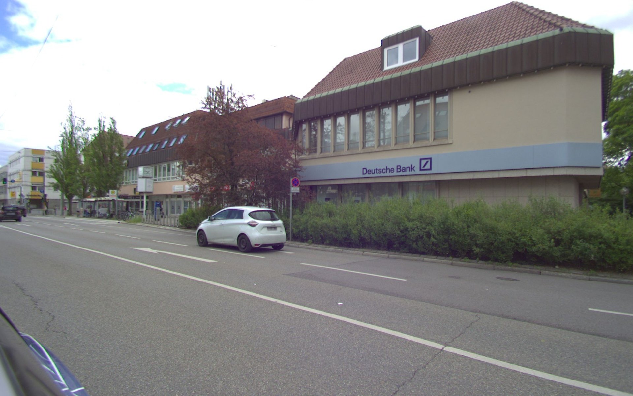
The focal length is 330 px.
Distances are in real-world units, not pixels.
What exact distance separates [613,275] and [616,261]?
1.01 ft

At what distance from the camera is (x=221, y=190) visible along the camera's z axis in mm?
20450

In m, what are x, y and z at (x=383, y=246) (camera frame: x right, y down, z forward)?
(2.77, 1.83, 12.58)

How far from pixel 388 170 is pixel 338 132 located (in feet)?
15.0

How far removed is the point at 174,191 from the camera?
40.1 meters

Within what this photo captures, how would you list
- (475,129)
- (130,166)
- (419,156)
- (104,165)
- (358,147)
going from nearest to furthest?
(475,129), (419,156), (358,147), (104,165), (130,166)

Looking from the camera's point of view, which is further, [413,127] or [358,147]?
[358,147]

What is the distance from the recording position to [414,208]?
11.9 metres

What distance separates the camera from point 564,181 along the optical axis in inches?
529

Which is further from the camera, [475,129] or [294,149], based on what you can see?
[294,149]

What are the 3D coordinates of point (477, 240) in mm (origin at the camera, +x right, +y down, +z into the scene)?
(4588, 1174, 9093)

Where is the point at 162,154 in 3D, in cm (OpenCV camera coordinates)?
(-1899, -521, 4195)

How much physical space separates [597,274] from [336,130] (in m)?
15.0

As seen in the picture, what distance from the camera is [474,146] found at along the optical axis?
14697mm

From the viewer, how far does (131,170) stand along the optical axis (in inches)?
1952

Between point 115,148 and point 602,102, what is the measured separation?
151 feet

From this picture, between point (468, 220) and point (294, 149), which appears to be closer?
point (468, 220)

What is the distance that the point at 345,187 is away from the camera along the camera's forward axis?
20910 mm

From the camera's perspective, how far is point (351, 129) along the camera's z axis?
1955 centimetres

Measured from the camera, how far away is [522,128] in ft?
44.4

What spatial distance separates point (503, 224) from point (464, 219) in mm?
1059

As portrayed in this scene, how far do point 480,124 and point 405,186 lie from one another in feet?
16.5

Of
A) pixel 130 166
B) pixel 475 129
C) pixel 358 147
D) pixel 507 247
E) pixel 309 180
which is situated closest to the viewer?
pixel 507 247
